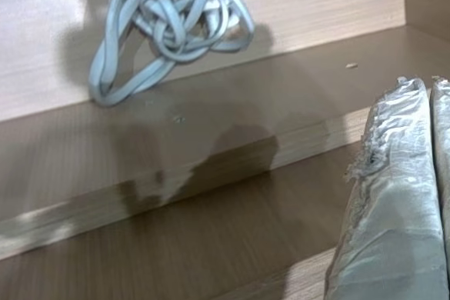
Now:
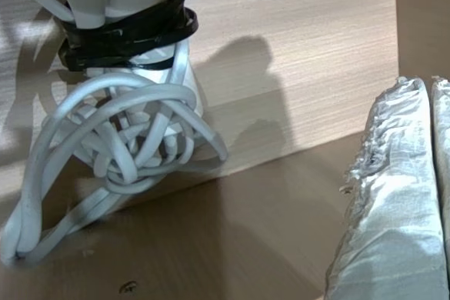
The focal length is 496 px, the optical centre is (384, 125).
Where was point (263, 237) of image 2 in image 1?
[282, 94]
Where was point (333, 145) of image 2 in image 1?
[343, 43]
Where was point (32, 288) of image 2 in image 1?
[110, 121]
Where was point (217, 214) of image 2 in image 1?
[247, 81]
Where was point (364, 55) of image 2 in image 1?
out of view
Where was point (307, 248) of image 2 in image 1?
[315, 99]
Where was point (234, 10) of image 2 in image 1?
out of view
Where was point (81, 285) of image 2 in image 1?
[144, 118]
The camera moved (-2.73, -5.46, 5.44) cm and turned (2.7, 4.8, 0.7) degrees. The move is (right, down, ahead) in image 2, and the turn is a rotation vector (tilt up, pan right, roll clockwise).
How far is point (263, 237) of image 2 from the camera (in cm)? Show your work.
In image 1: (282, 94)
Lens distortion: small
With the camera's turn undone = (282, 94) rotated by (-2.7, -4.8, -0.7) degrees = (238, 119)
Parallax in y = 119 − 237 = -118 px
Pixels from centre = 119 − 125 = -6 px
Depth = (focal length × move down − pixels from centre × move ahead) / parallax = (496 × (-5.46) − (-6) × 5.44) / (-118) = (-2708.16 − (-32.64)) / (-118) = -2675.52 / (-118) = 22.7 cm
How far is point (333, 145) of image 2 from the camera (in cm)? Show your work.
In image 1: (343, 43)
Lens distortion: small
With the camera's turn undone = (343, 43) rotated by (-2.7, -4.8, -0.7) degrees = (300, 67)
Parallax in y = 67 − 145 = -78 px
Pixels from centre = 67 − 125 = -58 px
Depth = (focal length × move down − pixels from centre × move ahead) / parallax = (496 × (-5.46) − (-58) × 5.44) / (-78) = (-2708.16 − (-315.52)) / (-78) = -2392.64 / (-78) = 30.7 cm
